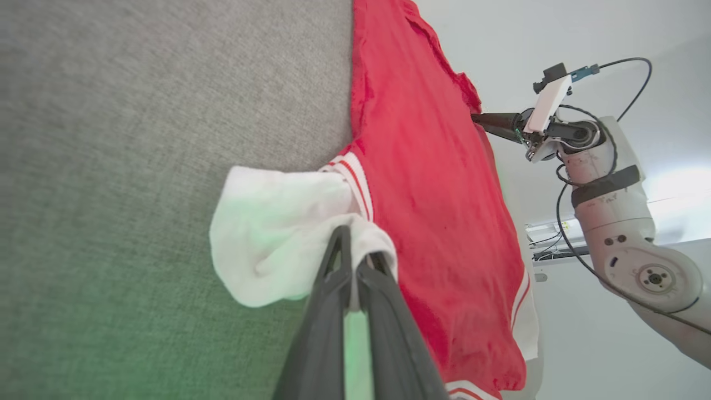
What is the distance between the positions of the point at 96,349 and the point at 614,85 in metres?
1.015

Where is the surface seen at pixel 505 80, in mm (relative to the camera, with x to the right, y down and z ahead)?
(362, -260, 643)

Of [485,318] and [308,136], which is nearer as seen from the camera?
[308,136]

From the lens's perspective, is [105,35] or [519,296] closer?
[105,35]

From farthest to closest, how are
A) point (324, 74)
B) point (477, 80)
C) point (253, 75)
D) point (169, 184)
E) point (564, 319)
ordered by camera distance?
point (564, 319)
point (477, 80)
point (324, 74)
point (253, 75)
point (169, 184)

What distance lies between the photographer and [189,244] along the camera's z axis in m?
0.098

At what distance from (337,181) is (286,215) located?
0.096 feet

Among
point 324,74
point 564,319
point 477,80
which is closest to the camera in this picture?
point 324,74

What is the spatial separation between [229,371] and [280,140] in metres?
0.098

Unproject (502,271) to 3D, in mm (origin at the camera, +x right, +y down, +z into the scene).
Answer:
(178, 96, 321)

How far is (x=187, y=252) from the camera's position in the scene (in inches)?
3.86

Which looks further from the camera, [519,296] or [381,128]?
[519,296]

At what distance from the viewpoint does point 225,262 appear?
10.2 centimetres

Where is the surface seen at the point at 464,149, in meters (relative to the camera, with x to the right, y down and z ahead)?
(0.122, -0.045, 0.299)

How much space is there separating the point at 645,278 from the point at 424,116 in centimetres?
31.0

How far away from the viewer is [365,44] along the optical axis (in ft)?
0.613

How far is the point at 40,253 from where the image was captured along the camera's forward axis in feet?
0.237

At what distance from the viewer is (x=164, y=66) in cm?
10.1

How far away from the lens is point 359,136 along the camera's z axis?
15.8 cm

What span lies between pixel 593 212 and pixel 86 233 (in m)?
0.446

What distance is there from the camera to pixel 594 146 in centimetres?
32.1

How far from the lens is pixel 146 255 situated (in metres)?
0.090

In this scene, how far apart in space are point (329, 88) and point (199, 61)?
2.77 inches
